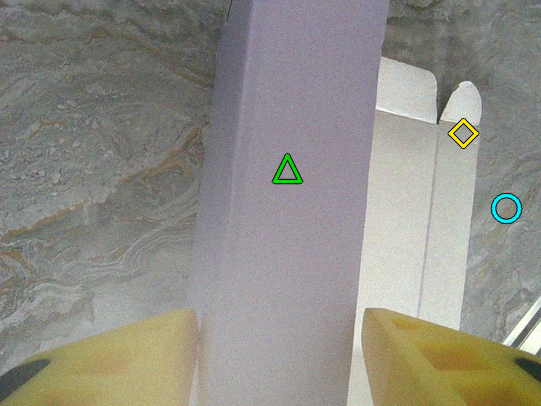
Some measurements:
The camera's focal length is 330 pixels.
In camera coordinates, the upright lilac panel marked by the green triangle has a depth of 3.1in.
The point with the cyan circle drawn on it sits 11.6in from the camera.
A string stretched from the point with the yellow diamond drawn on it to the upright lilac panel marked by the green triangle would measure 10.1in.
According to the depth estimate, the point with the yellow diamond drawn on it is 10.9in from the camera.
